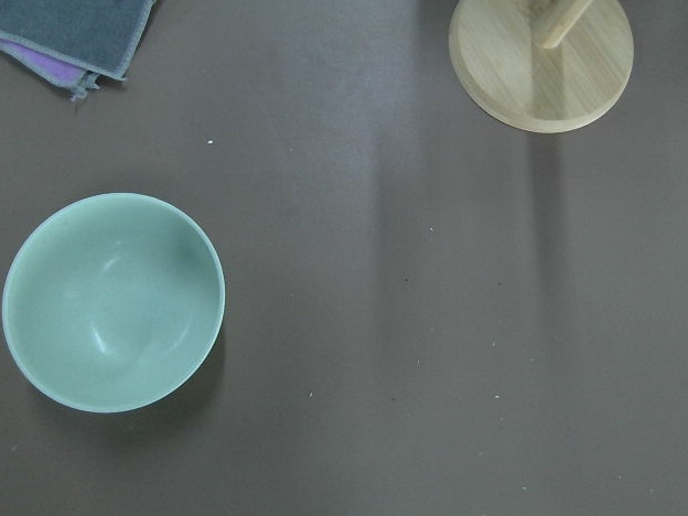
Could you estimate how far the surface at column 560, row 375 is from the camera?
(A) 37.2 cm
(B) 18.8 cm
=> (A) 37.2 cm
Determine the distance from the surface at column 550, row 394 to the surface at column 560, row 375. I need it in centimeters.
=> 1.6 cm
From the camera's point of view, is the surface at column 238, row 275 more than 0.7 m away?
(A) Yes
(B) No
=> (B) No
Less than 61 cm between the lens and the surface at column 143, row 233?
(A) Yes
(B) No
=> (A) Yes
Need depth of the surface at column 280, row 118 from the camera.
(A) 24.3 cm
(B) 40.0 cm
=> (B) 40.0 cm
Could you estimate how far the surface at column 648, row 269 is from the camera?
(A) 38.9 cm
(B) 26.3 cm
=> (A) 38.9 cm
